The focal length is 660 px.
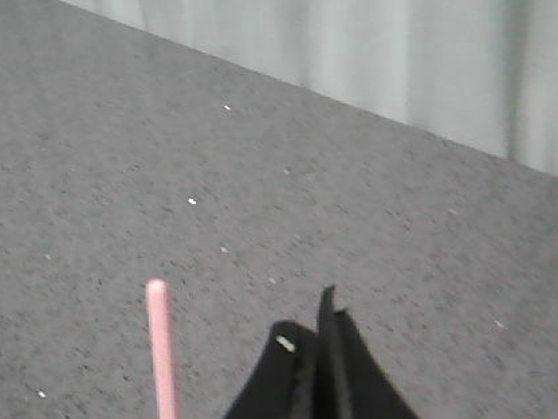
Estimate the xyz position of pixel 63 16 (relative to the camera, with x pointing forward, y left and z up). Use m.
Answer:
(0.945, 0.305, 0.273)

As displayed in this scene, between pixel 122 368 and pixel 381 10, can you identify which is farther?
pixel 381 10

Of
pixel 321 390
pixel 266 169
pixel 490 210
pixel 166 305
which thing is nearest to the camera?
pixel 321 390

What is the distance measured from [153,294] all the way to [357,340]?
168 mm

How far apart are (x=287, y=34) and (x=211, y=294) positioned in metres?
0.346

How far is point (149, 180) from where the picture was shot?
2.110ft

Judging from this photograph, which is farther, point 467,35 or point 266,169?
point 266,169

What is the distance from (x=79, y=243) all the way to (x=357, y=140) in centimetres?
29.1

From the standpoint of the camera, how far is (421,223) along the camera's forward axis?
580 millimetres

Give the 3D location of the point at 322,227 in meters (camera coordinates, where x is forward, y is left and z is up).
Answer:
(0.581, -0.038, -0.016)

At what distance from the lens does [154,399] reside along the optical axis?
1.499 feet

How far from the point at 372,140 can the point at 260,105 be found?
5.50 inches

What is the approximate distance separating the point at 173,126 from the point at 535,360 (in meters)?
0.432

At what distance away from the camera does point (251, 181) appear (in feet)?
2.083

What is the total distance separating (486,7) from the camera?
1.882 feet

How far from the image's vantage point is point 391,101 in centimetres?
70.1

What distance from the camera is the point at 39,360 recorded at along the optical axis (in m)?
0.486

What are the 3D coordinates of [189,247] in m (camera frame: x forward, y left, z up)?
(0.569, 0.076, -0.033)

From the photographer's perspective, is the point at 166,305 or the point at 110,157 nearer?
the point at 166,305

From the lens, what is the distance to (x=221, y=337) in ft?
1.619

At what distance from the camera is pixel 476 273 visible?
0.533 m

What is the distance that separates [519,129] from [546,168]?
45 millimetres

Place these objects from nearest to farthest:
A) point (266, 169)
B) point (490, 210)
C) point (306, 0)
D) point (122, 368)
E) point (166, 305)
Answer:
point (166, 305) → point (122, 368) → point (490, 210) → point (266, 169) → point (306, 0)
